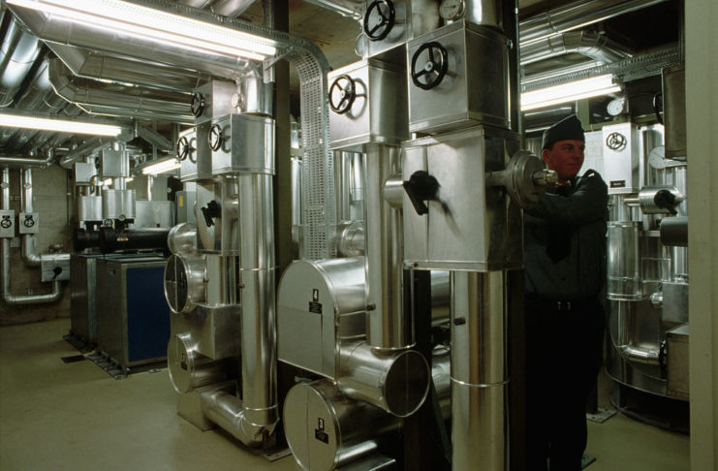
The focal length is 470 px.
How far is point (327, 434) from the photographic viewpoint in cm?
207

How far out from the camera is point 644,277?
3398 millimetres

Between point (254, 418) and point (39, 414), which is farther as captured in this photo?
point (39, 414)

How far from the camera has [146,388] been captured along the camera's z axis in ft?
13.8

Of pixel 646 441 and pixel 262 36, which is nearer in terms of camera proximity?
pixel 262 36

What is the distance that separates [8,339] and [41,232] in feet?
6.57

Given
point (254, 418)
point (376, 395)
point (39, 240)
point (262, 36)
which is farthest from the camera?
point (39, 240)

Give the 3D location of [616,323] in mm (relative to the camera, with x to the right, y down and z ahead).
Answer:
(1877, 639, 3455)

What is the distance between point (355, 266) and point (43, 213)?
23.9ft

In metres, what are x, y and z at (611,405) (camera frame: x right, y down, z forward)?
(1.92, 1.29, 3.60)

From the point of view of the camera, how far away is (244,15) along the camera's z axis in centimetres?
338

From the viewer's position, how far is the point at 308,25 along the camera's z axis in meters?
3.49

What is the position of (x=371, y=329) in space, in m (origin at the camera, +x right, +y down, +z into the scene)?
(0.05, 0.39, 1.94)

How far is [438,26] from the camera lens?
1.58 meters

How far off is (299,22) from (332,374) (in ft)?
8.47

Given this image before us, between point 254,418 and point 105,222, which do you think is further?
point 105,222

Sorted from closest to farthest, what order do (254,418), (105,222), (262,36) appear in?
(262,36)
(254,418)
(105,222)

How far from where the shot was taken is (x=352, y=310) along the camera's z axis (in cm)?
208

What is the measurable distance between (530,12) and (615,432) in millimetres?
2903

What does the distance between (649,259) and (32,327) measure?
25.7ft

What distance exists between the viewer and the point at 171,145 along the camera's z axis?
578 centimetres

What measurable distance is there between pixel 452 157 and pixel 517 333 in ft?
2.09

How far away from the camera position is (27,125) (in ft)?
13.8
